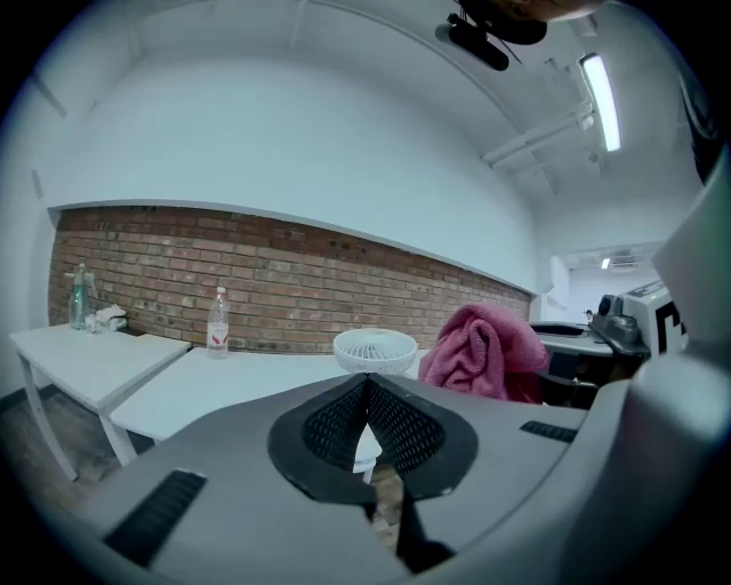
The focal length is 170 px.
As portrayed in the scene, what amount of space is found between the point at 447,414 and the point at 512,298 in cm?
264.5

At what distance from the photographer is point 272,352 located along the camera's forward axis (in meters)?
0.814

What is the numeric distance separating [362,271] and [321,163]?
65.2cm

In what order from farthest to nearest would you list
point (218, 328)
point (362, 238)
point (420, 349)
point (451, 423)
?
point (420, 349) > point (362, 238) > point (218, 328) > point (451, 423)

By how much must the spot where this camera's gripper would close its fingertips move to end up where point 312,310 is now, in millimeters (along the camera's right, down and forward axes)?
(-286, 35, 794)

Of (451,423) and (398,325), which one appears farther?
(398,325)

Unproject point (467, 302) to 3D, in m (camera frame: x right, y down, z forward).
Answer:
(0.945, 0.077, 1.435)

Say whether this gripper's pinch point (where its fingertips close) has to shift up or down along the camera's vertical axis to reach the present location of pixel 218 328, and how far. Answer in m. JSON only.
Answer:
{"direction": "down", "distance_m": 0.094}

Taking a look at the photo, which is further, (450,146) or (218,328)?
(450,146)

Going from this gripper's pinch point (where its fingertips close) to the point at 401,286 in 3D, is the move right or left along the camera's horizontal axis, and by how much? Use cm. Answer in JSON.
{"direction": "right", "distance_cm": 24.2}

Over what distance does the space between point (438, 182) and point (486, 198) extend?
2.429ft

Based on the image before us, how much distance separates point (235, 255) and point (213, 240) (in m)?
0.153

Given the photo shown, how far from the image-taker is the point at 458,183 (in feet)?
4.038

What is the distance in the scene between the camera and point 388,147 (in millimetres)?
957

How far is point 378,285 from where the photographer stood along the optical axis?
3.494ft

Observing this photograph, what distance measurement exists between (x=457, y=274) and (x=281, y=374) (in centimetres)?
144.8

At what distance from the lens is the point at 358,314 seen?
1010mm

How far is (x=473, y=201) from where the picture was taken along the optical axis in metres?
1.307

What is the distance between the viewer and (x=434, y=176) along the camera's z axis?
111.4 centimetres

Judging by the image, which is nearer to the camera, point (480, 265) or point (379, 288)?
point (379, 288)

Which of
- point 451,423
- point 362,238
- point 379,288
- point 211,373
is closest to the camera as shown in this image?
point 451,423

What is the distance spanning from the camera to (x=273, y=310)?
0.823 meters

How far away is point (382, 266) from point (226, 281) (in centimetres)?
87.8

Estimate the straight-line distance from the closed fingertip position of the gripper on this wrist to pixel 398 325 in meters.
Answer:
1.049

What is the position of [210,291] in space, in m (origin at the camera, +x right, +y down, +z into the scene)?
(-0.763, -0.010, 0.693)

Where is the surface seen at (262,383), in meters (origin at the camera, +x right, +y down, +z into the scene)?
(-0.358, 0.315, 0.515)

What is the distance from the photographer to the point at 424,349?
3.998 feet
